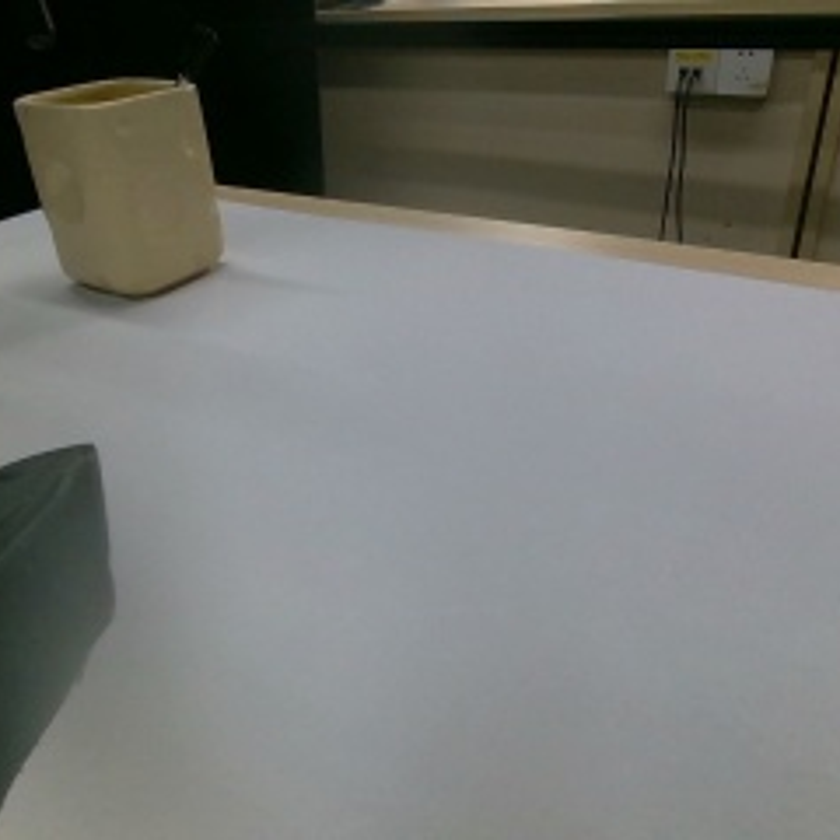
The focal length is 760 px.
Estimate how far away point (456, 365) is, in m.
0.35
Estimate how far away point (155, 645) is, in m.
0.22
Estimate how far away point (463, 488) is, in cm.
27.0
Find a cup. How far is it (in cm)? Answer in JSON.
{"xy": [113, 131], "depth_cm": 39.5}
